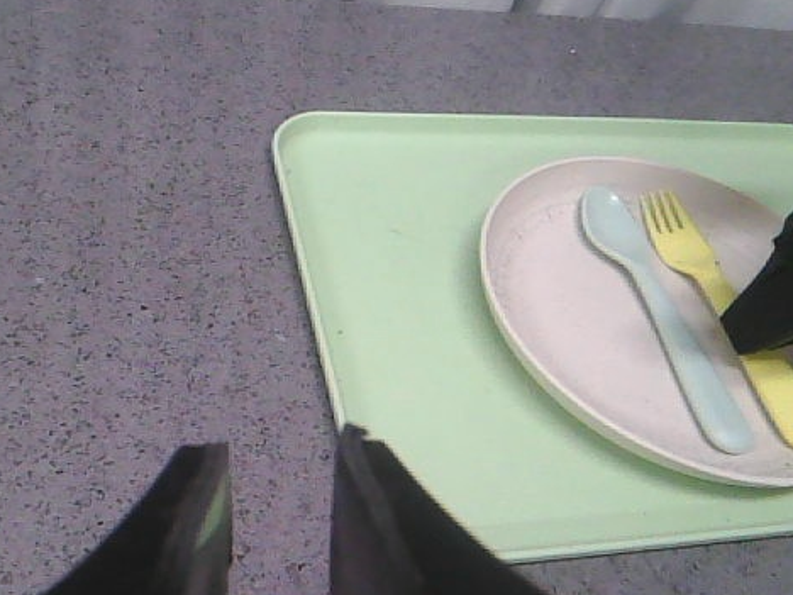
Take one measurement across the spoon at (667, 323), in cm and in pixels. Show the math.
True span ≈ 15.6 cm
Opposite edges: (589, 191), (743, 452)
Span in pixels = √((743 - 589)² + (452 - 191)²) = 303 px
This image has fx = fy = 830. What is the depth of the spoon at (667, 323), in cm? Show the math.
Depth = focal length · true span / span in pixels = 830 · 15.6 / 303 = 42.7 cm
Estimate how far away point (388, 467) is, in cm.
10.8
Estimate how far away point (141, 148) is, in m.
0.445
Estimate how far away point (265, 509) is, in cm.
32.0
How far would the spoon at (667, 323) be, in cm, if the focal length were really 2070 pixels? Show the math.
Depth = focal length · true span / span in pixels = 2070 · 15.6 / 303 = 106.6 cm
